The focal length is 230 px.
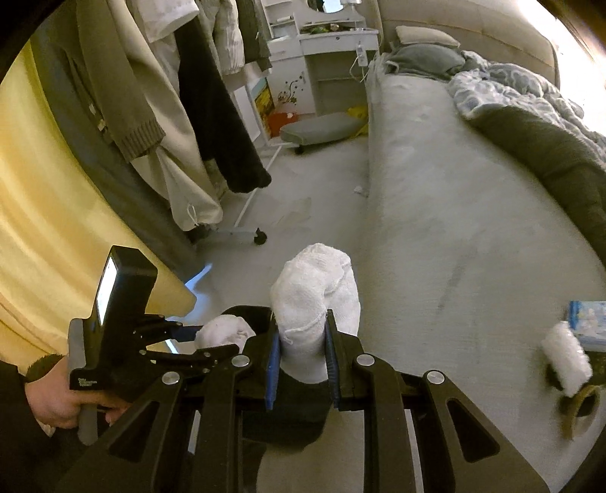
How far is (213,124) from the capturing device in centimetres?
45.0

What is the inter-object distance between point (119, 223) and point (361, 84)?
162.0cm

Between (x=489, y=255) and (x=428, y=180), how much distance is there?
13.8cm

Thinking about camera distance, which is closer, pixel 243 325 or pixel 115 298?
pixel 115 298

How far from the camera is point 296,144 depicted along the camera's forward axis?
118.4 centimetres

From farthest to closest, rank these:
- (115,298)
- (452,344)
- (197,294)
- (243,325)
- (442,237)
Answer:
(197,294), (243,325), (442,237), (452,344), (115,298)

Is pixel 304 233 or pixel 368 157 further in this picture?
pixel 368 157

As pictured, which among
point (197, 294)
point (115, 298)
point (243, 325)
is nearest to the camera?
point (115, 298)

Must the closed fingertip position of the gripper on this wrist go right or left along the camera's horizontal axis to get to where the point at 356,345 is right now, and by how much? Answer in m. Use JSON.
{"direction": "right", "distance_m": 0.021}

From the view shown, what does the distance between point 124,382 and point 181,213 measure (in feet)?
1.686

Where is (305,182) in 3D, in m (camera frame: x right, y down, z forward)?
(0.013, -0.338, 1.042)

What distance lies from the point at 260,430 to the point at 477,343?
0.295m

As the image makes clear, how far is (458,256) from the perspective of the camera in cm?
19.3

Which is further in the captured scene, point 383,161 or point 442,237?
point 383,161

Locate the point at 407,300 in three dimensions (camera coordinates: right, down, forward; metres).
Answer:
(0.094, 0.040, 0.190)

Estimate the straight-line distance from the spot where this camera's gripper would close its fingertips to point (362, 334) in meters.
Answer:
0.103

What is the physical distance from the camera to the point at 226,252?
2.870 ft

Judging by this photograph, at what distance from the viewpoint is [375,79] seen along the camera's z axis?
87.7 centimetres

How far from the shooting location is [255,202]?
40.17 inches

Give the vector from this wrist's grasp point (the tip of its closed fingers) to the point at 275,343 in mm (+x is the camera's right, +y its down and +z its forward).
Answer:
(-12, 1, -36)

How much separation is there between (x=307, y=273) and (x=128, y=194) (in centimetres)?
60.7

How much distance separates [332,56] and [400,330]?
1670 millimetres

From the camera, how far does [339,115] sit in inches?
49.34

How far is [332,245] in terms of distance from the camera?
788 millimetres

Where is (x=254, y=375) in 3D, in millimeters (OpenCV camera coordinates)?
(-17, 42, 73)

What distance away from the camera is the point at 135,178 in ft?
1.549

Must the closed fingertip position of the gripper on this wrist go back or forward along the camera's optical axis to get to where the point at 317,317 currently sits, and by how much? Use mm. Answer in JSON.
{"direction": "back", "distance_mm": 26}
